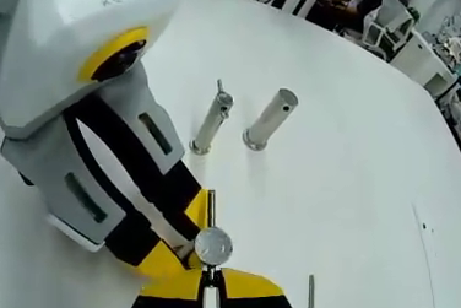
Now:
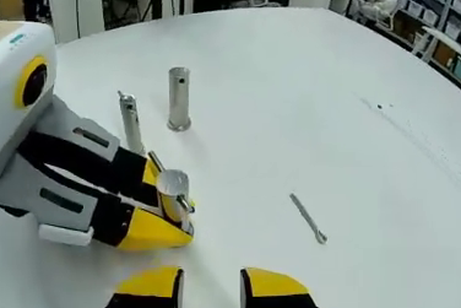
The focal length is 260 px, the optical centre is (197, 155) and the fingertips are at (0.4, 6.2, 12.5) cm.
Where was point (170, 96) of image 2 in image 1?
[264, 112]
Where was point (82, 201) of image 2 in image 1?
[108, 210]
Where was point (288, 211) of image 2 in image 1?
[300, 288]
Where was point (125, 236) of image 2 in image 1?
[137, 264]
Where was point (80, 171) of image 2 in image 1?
[126, 162]
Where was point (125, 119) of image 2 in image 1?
[210, 115]
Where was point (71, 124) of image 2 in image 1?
[141, 106]
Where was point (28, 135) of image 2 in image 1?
[84, 99]
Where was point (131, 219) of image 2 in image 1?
[150, 251]
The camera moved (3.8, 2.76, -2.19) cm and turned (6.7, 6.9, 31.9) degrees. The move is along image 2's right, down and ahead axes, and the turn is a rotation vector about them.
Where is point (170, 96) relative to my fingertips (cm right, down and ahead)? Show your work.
Match in image 1: (264, 112)
Lens distortion: small
Corrected for the turn = (264, 112) rotated by (-6.7, -6.9, -31.9) degrees = (209, 122)
Parallax in x = 209 - 170 = 39 px
Pixels from centre = 209 - 197 = 12 px
Depth = (focal length · move right - pixels from centre · move ahead) / parallax = (260 · 3.8 - 12 · (-2.19)) / 39 = (988 - (-26.28)) / 39 = 1014.28 / 39 = 26.0 cm
Right of the camera ≈ -2.8 cm
Down from the camera ≈ -6.0 cm
Offset = (right, down, depth) - fingertips = (-2.8, -6.0, 26.0) - (0.4, 6.2, 12.5) = (-3.2, -12.2, 13.5) cm
Is that point where the fingertips would close? no
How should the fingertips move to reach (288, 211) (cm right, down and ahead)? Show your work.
Match in image 1: (300, 288)
Lens distortion: too large to triangulate
Depth by eye ≈ 20.7 cm
Right of the camera ≈ 7.7 cm
Down from the camera ≈ 4.8 cm
Offset = (right, down, depth) - fingertips = (7.7, 4.8, 20.7) - (0.4, 6.2, 12.5) = (7.3, -1.4, 8.2) cm
Is that point where the fingertips would close? no
